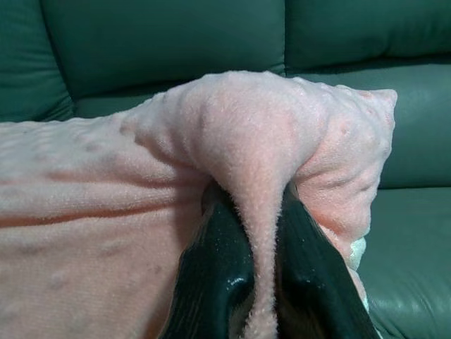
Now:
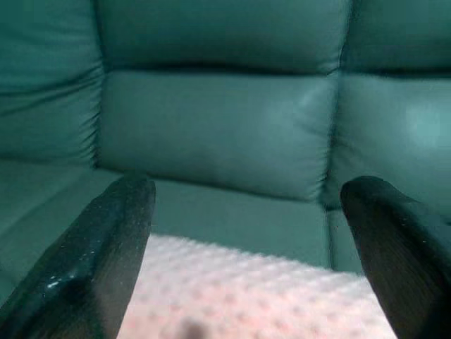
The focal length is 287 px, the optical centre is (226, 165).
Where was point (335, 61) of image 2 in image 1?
[280, 65]
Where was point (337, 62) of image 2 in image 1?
[282, 65]
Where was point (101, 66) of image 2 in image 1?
[68, 97]
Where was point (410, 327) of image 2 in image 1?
on the gripper
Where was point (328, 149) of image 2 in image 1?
hidden
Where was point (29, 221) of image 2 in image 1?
hidden
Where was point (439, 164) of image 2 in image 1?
hidden
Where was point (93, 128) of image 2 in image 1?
hidden
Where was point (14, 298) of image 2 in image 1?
on the gripper
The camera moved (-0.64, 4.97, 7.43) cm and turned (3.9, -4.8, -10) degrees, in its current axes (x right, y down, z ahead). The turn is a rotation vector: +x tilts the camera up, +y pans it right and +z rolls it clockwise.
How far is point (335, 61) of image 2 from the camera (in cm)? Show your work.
In image 1: (280, 65)
Lens distortion: small
Corrected for the turn = (280, 65) rotated by (-3.9, 4.8, 10) degrees = (319, 97)
Shift in y = 97 - 61 = 36 px
Pixels from centre = 97 - 165 = -68 px
Depth = (focal length * move down - pixels from centre * move ahead) / shift = (287 * 4.97 - (-68) * 7.43) / 36 = (1426.39 - (-505.24)) / 36 = 1931.63 / 36 = 53.7 cm
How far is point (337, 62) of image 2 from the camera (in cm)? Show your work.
In image 1: (282, 65)
Lens distortion: small
Corrected for the turn = (282, 65) rotated by (-3.9, 4.8, 10) degrees = (321, 98)
Shift in y = 98 - 62 = 36 px
Pixels from centre = 98 - 165 = -67 px
Depth = (focal length * move down - pixels from centre * move ahead) / shift = (287 * 4.97 - (-67) * 7.43) / 36 = (1426.39 - (-497.81)) / 36 = 1924.2 / 36 = 53.5 cm
